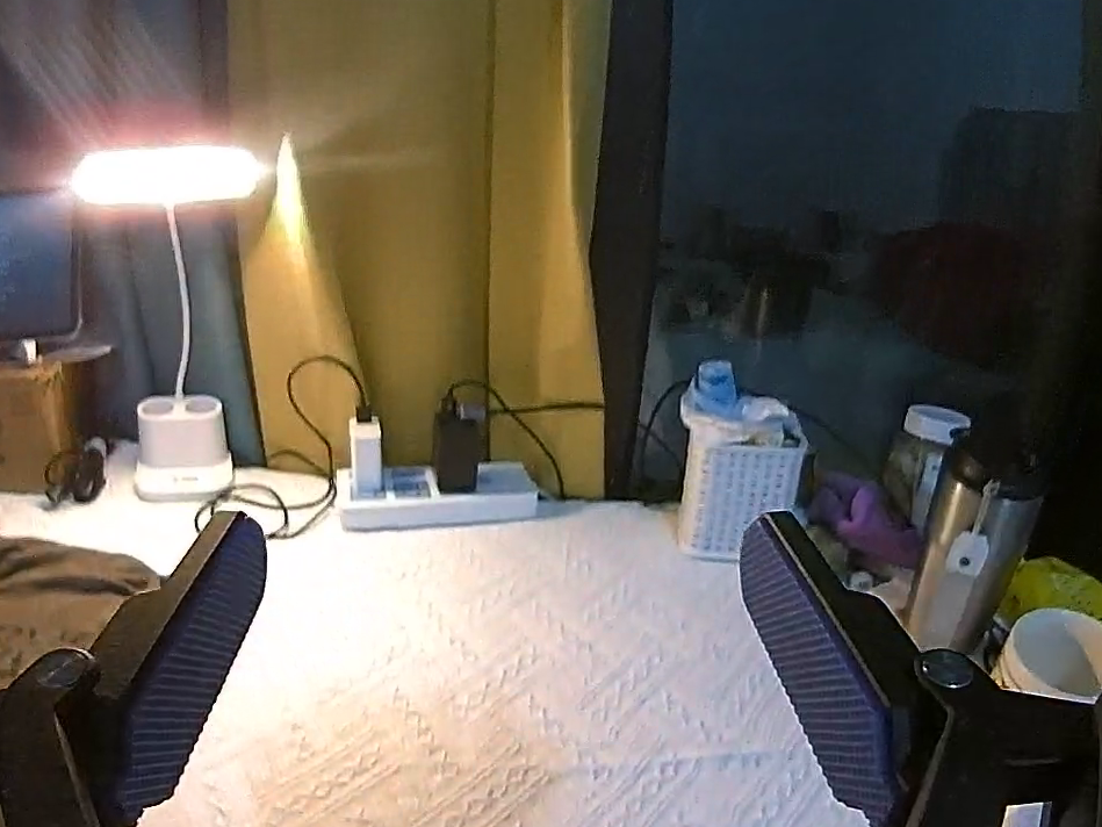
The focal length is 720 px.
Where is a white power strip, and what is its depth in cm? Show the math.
Location: (409, 498)
Edges: (335, 501), (537, 490)
Apparent size = √((537 - 335)² + (501 - 490)²) = 202 px
Physical size ≈ 18.7 cm
Depth = focal length × physical size / apparent size = 720 × 18.7 / 202 = 66.7 cm
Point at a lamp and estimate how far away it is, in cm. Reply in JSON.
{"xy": [184, 430], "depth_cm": 65.9}
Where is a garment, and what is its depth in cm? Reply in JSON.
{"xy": [9, 603], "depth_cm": 40.5}
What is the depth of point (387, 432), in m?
0.68
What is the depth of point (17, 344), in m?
0.57
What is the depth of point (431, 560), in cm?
58.6
